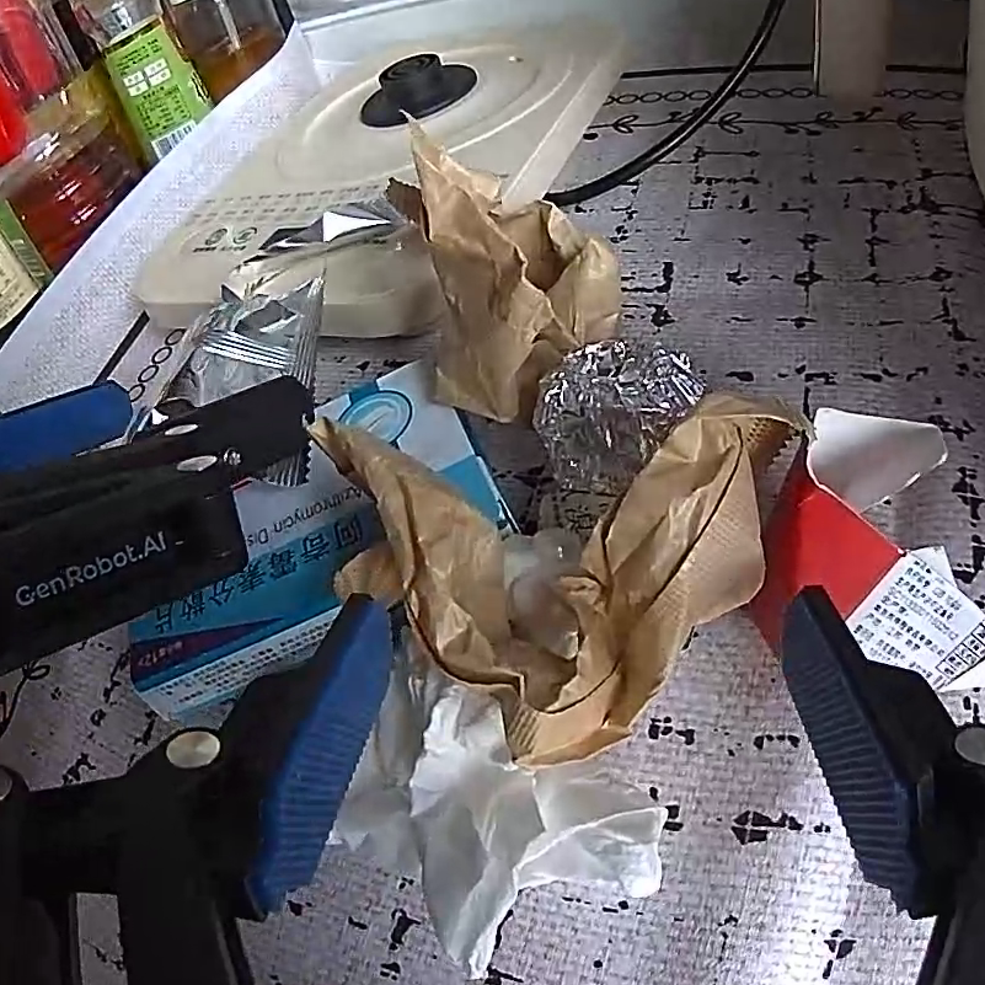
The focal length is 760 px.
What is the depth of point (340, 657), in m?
0.10
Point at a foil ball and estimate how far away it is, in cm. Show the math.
Position in the image: (615, 397)
Edges: (553, 473), (660, 346)
Span in the image = sqrt((660 - 553)^2 + (473 - 346)^2) = 166 px
Physical span: about 3.8 cm
Distance from the camera = focal length * physical span / span in the image = 760 * 3.8 / 166 = 17.4 cm
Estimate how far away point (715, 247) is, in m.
0.25
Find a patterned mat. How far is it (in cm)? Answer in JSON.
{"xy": [830, 975], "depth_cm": 10.5}
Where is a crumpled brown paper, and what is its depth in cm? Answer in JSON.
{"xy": [621, 594], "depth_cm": 12.8}
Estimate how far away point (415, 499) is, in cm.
13.3
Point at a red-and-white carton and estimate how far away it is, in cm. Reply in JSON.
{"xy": [842, 545], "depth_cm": 12.9}
